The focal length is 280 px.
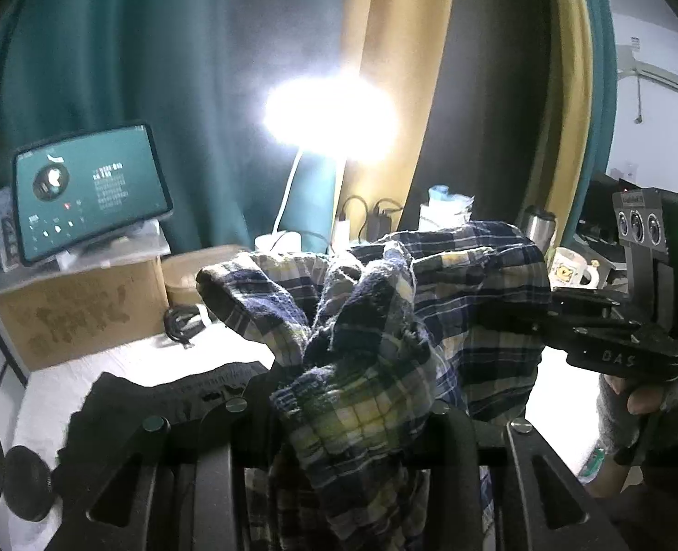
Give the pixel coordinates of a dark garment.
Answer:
(165, 399)

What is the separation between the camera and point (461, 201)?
56.0 centimetres

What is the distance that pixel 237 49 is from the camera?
279 millimetres

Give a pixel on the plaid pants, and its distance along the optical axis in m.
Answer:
[387, 326], 0.077 m

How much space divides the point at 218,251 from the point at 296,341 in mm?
407

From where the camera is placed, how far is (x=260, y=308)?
0.09m

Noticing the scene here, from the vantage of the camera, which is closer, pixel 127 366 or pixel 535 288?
pixel 535 288

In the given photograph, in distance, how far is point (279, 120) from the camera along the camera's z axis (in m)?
0.36

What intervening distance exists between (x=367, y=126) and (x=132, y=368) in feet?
1.78

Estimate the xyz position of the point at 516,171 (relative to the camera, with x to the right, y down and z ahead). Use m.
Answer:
(0.620, -0.367, 0.792)

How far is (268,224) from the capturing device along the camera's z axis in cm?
47.6

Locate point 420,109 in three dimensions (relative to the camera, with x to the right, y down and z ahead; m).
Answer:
(0.164, -0.333, 0.476)

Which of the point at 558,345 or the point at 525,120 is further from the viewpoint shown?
the point at 525,120

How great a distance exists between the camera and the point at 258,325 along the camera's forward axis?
8.8 cm

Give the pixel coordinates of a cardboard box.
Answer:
(77, 308)

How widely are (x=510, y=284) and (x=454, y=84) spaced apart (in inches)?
28.00

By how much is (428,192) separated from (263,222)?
407mm

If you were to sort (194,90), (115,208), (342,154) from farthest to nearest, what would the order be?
(342,154), (194,90), (115,208)

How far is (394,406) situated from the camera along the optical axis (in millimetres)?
69

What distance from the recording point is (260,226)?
1.556 feet

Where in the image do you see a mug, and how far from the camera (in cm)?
[570,271], 50.7 cm
